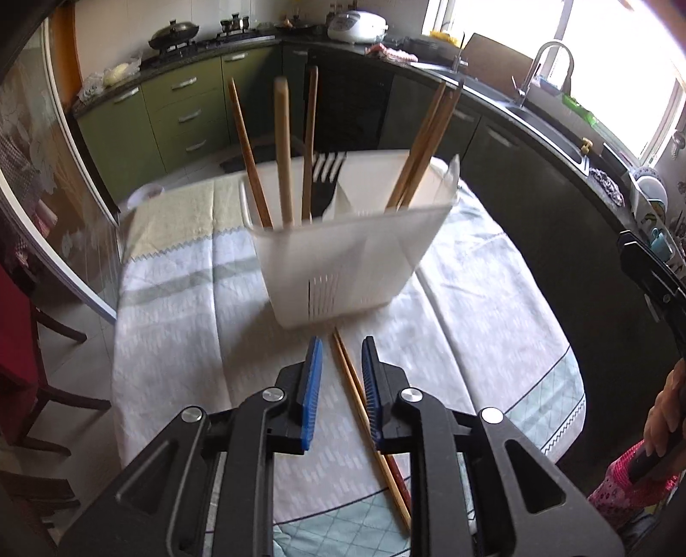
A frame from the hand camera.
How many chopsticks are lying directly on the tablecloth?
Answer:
Two
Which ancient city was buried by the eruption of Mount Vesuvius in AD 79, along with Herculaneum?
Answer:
Pompeii was buried by that eruption.
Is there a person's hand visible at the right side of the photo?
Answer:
Yes, it is
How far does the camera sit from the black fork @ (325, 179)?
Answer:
Depth: 185 millimeters.
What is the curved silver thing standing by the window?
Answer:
A kitchen faucet
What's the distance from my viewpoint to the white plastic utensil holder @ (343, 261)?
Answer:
It's 182 millimeters away.
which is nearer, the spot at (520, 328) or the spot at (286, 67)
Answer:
The spot at (520, 328) is in front.
